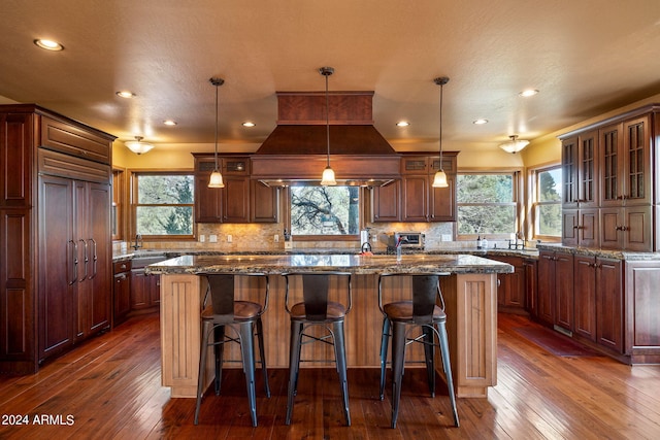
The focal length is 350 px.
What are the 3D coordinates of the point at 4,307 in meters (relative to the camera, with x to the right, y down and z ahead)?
(-2.89, 0.78, 3.12)

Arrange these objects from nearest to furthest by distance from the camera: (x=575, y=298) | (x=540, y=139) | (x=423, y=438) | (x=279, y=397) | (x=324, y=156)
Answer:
(x=423, y=438)
(x=279, y=397)
(x=324, y=156)
(x=575, y=298)
(x=540, y=139)

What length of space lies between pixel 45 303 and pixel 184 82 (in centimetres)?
242

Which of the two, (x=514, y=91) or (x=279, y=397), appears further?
(x=514, y=91)

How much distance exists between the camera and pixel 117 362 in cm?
338

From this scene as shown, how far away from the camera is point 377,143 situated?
335 centimetres

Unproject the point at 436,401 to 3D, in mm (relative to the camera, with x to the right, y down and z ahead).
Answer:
(797, 1356, 2625)

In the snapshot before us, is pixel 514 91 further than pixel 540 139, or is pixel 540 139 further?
pixel 540 139

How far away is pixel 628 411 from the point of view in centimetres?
246

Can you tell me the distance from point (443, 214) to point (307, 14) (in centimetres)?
412

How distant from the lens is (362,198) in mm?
5812

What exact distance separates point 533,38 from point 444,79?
804mm

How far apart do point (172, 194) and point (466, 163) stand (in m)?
5.06

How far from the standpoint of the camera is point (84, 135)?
3.75 metres

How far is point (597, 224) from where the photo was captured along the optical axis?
3.81 meters

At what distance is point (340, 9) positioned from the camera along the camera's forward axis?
83.4 inches

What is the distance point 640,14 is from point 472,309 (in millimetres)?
2200

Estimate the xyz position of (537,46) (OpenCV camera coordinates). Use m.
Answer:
(1.54, -1.29, 2.61)

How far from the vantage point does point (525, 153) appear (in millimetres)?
5926

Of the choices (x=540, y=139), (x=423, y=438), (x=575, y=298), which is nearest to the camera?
(x=423, y=438)

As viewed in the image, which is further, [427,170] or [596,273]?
[427,170]

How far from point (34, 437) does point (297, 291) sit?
6.43 feet

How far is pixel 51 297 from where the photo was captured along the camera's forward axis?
3.33 m
